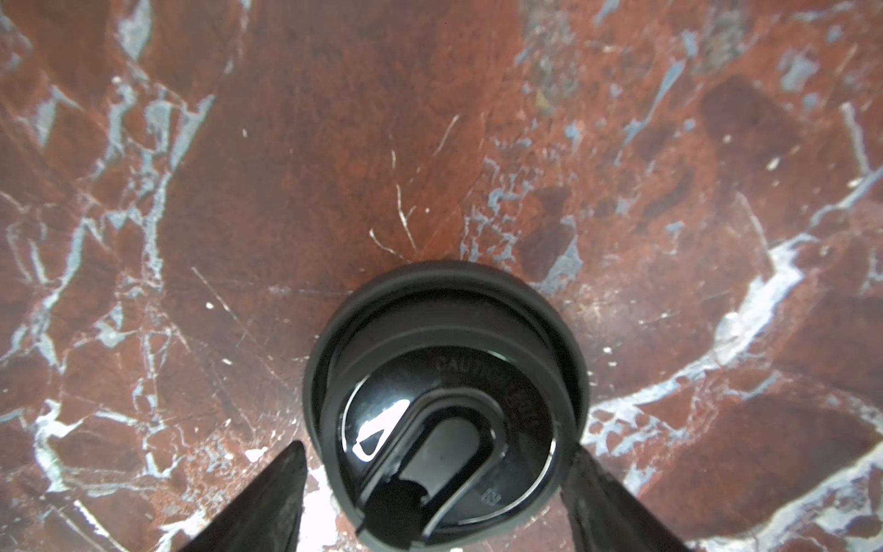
1. Which way, up or down in the wrist camera picture, should the jaws move so they point straight at the small black round lid @ (446, 397)?
up
2. Determine the left-right offset of the small black round lid @ (446, 397) from the fingertips. Give it in mm.
right 3 millimeters
